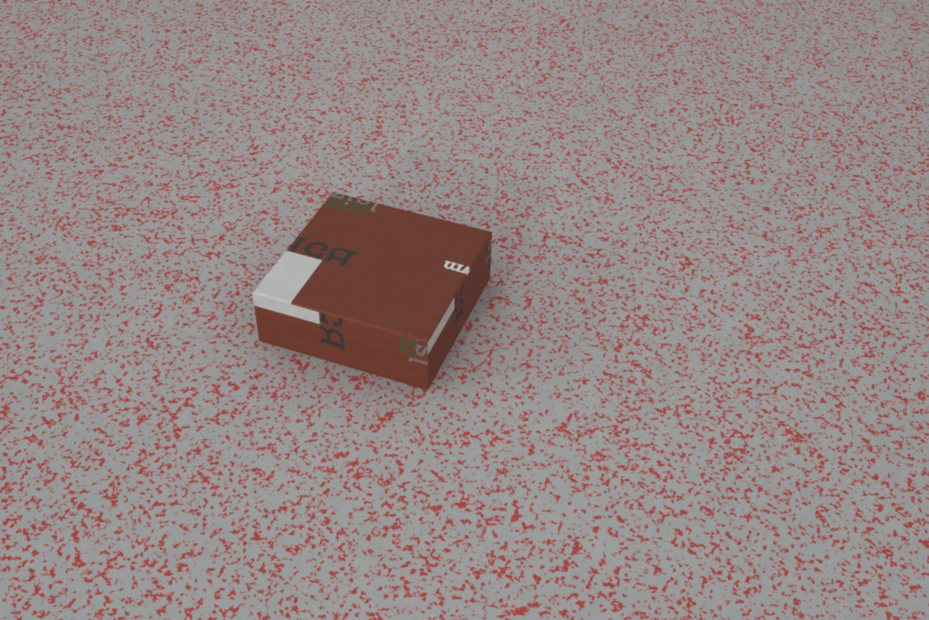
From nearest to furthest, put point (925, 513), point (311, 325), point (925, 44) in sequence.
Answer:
point (925, 513) → point (311, 325) → point (925, 44)

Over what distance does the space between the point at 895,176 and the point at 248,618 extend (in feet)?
1.315

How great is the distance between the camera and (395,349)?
0.449m

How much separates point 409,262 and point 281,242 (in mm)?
84

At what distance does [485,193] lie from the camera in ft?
1.839

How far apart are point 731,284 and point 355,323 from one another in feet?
0.591

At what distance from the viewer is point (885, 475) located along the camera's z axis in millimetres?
431

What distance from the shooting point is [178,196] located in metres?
0.553

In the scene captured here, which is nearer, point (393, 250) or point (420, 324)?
point (420, 324)

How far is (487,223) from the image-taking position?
0.543m

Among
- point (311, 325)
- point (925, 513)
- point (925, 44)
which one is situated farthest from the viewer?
point (925, 44)

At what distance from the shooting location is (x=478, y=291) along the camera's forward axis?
497 millimetres

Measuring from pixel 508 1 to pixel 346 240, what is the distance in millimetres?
296

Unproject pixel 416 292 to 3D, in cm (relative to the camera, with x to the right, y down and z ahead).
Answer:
(-2.0, -0.7, 46.0)

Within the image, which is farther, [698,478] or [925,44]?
[925,44]

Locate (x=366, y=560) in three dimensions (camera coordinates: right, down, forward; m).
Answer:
(-0.035, 0.089, 0.397)

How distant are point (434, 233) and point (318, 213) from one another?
5.4cm

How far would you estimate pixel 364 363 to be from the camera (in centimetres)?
46.1

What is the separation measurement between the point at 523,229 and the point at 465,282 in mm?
79

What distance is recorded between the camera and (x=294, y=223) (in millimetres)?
539

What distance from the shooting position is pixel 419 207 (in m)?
0.550

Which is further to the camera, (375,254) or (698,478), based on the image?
(375,254)

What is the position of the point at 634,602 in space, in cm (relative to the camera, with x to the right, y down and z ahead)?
(5.9, 10.2, 38.6)
